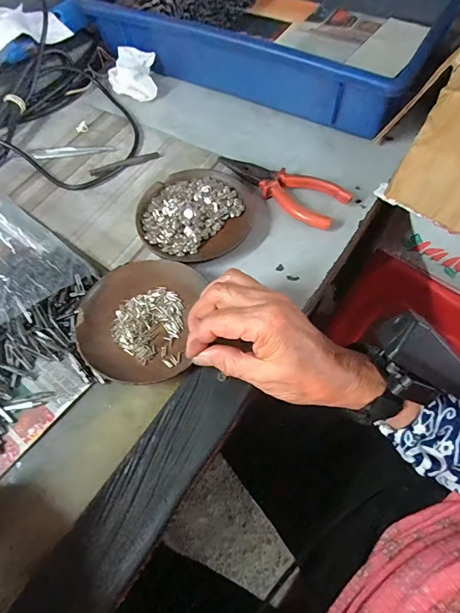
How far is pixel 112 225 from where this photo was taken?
383 mm

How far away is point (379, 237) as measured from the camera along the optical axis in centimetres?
49.4

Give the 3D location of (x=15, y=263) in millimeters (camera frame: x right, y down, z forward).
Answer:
(-187, -37, 322)

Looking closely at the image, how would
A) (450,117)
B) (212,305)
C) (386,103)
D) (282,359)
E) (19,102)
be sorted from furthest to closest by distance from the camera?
1. (19,102)
2. (386,103)
3. (450,117)
4. (212,305)
5. (282,359)

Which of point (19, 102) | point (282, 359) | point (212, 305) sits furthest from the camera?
point (19, 102)

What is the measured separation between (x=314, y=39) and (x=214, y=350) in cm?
50.0

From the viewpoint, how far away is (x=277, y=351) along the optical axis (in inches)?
9.59

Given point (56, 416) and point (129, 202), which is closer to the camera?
point (56, 416)

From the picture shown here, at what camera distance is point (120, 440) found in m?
0.28

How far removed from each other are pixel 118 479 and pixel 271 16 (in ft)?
2.15

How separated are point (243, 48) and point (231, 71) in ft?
0.11

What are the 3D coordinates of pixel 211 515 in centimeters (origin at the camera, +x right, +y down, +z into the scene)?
(-4.1, 46.4, 82.6)

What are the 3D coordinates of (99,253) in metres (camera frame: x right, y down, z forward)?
(-0.130, -0.052, 0.367)

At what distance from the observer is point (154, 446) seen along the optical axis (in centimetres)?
26.3

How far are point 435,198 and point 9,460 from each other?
16.40 inches

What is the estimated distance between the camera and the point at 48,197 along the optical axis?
406mm

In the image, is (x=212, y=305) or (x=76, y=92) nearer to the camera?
(x=212, y=305)

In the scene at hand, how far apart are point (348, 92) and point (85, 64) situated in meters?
0.36

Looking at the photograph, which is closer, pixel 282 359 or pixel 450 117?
pixel 282 359

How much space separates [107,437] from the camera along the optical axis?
0.920ft

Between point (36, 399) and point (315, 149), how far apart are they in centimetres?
37.3

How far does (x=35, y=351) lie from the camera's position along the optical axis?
0.31 meters

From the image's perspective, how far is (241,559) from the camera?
78.2 centimetres
